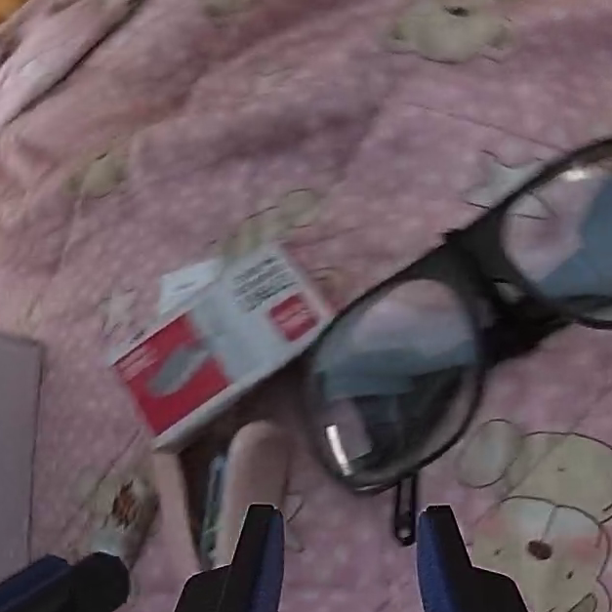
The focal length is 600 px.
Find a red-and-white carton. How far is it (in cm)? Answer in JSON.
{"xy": [218, 346], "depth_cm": 18.5}
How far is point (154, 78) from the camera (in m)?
0.265
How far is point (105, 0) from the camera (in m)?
0.262
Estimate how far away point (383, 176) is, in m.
0.200
